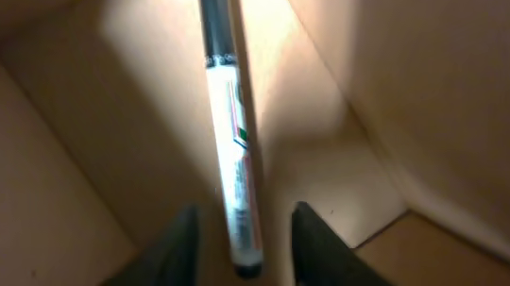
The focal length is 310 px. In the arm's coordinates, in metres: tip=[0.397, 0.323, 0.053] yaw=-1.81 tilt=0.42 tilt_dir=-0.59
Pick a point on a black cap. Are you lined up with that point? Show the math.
Black cap: pixel (217, 22)
Spot straight below the gripper: (230, 192)
Gap right in the image ≈ -0.005 m
Gap up in the image ≈ 0.072 m
Image right, in the arm's axes = (cos(yaw), sin(yaw)) = (cos(-1.81), sin(-1.81)) = (-0.237, -0.972)
Image up, in the arm's axes = (-sin(yaw), cos(yaw)) = (0.972, -0.237)
Move = gap right * image right + gap up * image up = -0.005 * (-0.237, -0.972) + 0.072 * (0.972, -0.237) = (0.071, -0.012) m
Goal = tip + move = (0.397, 0.323) + (0.071, -0.012) = (0.468, 0.311) m
Length of the move = sqrt(0.071^2 + (-0.012)^2) = 0.072 m
Lined up (within 0.02 m)? 0.072 >= 0.02, so no
